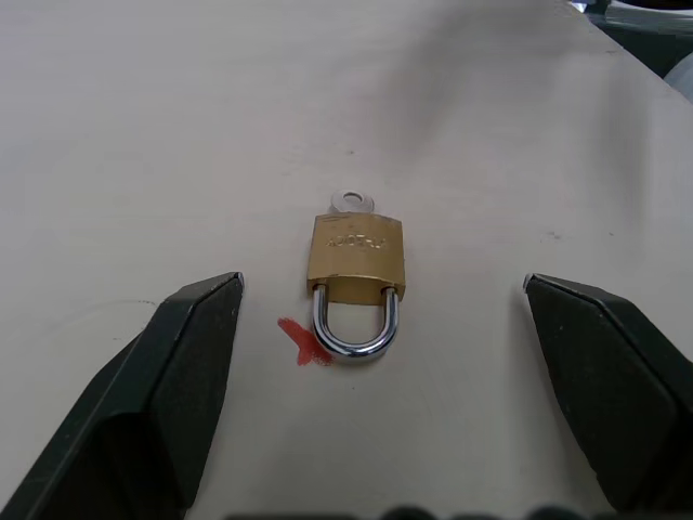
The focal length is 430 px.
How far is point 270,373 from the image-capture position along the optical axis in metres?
0.09

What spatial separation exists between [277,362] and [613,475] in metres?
0.06

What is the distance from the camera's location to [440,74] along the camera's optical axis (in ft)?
0.58

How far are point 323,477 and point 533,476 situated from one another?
0.126ft

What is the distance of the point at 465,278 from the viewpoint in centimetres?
10.8

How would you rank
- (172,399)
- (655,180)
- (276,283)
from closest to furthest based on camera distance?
(172,399), (276,283), (655,180)

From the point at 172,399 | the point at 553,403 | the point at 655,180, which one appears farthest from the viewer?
the point at 655,180

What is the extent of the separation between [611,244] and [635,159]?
1.73 inches

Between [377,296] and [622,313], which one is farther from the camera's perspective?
[377,296]

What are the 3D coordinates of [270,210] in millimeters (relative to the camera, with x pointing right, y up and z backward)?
(-22, 14, -121)

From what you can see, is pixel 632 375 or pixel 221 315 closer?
pixel 632 375

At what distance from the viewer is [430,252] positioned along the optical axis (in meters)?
0.11

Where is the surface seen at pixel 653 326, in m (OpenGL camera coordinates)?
(0.049, -0.010, -0.068)

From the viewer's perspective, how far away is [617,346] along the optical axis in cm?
6.8

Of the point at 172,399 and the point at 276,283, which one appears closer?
the point at 172,399

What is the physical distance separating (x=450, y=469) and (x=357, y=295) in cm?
4.1

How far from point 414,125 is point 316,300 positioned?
0.281 ft

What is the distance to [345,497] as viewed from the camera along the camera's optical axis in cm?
7.5

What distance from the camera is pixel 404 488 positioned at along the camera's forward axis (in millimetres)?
76

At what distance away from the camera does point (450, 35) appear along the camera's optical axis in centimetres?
20.8

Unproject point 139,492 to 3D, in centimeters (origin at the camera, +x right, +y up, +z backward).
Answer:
(-3.0, -3.3, -6.1)

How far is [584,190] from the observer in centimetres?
12.9
